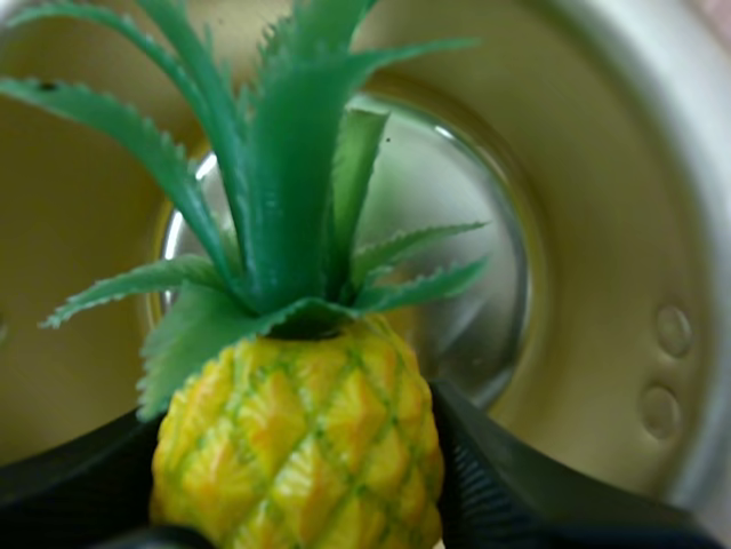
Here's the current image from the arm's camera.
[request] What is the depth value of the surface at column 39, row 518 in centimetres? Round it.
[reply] 6
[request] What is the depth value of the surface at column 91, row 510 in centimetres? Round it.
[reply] 7
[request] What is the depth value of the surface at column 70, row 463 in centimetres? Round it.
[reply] 7
